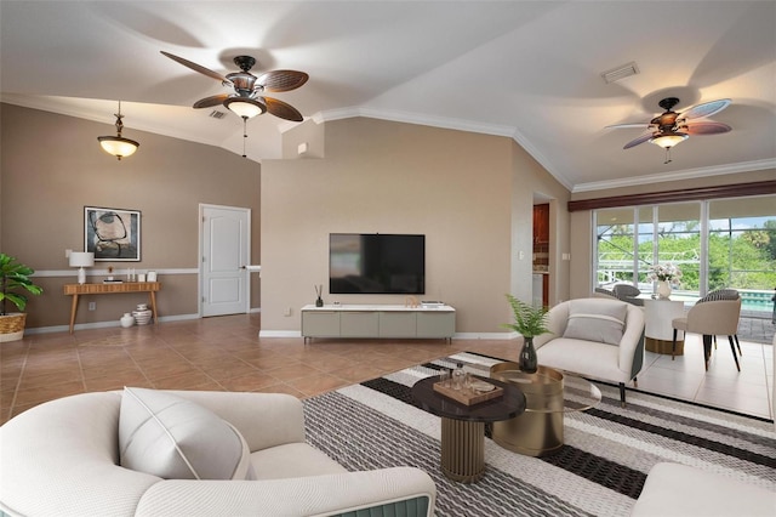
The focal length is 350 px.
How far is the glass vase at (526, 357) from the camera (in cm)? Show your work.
Opposite edges: (526, 336), (528, 373)
True size ≈ 24.4 cm
Size in the image = √((528 - 526)² + (373 - 336)²) = 37 px
Depth = focal length · true size / size in the image = 350 · 24.4 / 37 = 230.8 cm
